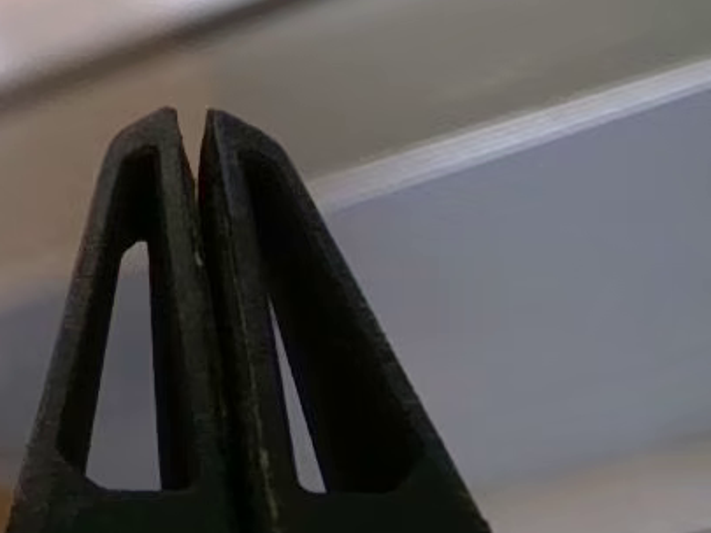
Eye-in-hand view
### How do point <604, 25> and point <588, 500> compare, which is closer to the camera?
Point <604, 25>.

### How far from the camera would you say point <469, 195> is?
13.5in.

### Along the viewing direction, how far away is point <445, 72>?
12.8in.

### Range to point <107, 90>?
13.1in.

